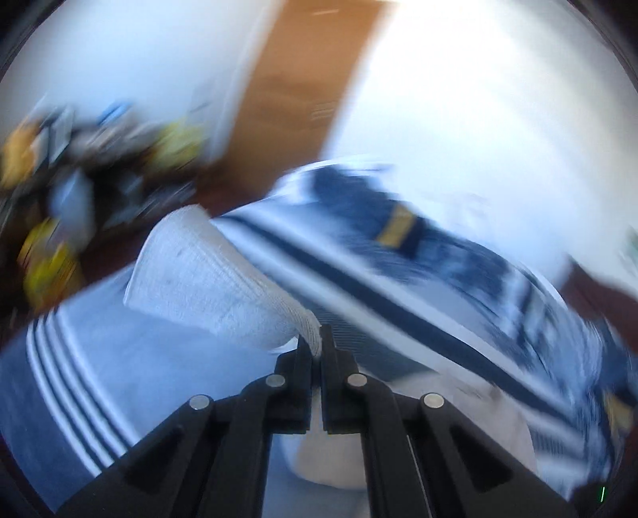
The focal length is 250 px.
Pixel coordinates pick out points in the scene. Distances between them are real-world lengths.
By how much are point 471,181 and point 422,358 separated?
1.113m

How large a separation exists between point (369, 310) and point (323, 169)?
545mm

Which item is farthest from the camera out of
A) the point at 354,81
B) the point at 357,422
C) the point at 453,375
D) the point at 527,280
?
the point at 354,81

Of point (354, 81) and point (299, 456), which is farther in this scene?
point (354, 81)

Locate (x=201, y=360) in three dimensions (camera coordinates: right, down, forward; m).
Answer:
(-0.158, 0.130, 0.297)

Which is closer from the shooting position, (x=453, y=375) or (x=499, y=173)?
(x=453, y=375)

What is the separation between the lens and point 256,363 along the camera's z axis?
1.084 feet

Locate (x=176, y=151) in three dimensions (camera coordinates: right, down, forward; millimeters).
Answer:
(-720, -594, 1016)

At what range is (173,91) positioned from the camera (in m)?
1.124

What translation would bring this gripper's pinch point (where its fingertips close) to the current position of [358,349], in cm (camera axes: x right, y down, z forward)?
(7.7, 11.7, 29.8)

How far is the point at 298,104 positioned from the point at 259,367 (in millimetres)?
1904

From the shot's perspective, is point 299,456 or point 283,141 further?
point 283,141

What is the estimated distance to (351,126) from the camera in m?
1.563

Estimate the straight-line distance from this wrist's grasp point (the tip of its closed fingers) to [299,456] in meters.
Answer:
0.227

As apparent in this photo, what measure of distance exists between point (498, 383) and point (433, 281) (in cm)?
41.7

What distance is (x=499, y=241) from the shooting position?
1080 mm

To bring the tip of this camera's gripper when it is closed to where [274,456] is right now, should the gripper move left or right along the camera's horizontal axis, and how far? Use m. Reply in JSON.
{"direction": "left", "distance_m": 0.050}

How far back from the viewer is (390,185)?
1106 millimetres

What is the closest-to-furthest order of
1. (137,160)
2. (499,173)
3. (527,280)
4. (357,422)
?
(357,422), (527,280), (137,160), (499,173)

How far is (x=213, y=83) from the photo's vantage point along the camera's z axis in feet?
4.551

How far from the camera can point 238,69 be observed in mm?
1506

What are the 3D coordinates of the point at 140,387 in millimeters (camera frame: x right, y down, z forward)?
(-221, 152, 222)

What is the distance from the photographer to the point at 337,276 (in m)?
0.592

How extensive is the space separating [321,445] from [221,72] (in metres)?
2.223

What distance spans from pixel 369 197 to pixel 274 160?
1.352m

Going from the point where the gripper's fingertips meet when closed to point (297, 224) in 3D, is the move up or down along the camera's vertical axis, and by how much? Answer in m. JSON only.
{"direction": "up", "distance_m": 0.162}

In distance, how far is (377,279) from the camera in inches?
25.62
